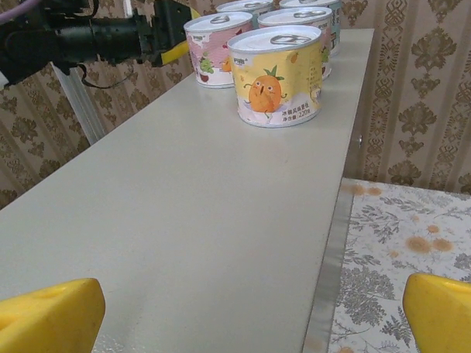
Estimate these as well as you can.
If the two objects switched spots, which would shift right in the camera's view, the light-blue can located at [331, 1] or the pink can located at [209, 32]?
=> the pink can
Reading the picture upward from its lower edge, which comes last, the yellow can located at [276, 63] or the light-blue can located at [331, 1]?
=> the light-blue can
Turn the picture a full 360 degrees. Is the light-blue can located at [331, 1] now to the right or left of the pink can located at [209, 32]?
=> right
For a time-of-flight sensor at the lens, would the yellow can located at [276, 63] or the light-blue can located at [331, 1] return its echo earlier? Answer the light-blue can located at [331, 1] or the yellow can located at [276, 63].
=> the yellow can
